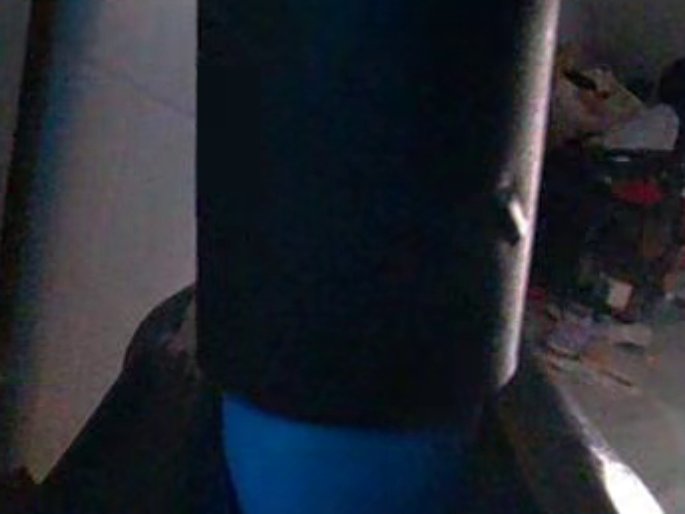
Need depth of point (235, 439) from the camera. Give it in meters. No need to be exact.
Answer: The camera is 0.06 meters from point (235, 439).
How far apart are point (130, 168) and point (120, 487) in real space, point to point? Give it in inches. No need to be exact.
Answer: Close to 36 inches.
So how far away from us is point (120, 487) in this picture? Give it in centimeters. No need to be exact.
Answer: Looks like 6 centimeters.
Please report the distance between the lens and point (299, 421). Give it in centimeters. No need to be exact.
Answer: The depth is 6 centimeters.
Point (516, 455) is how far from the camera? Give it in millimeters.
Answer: The camera is 65 millimeters from point (516, 455).
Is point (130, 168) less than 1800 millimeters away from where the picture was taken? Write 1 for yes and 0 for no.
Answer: 1
